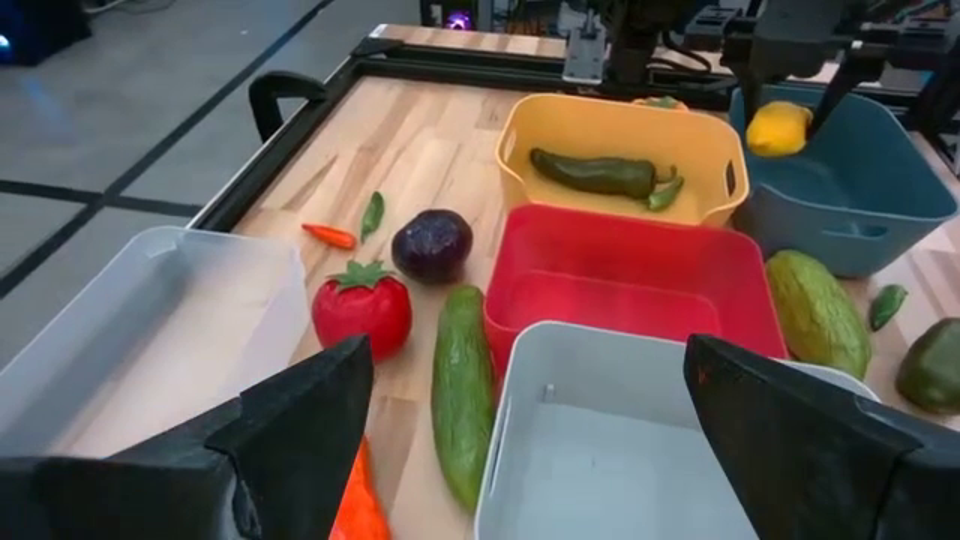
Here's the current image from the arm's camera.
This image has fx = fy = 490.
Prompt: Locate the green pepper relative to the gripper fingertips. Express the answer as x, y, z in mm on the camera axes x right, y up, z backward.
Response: (101, 123, -375)

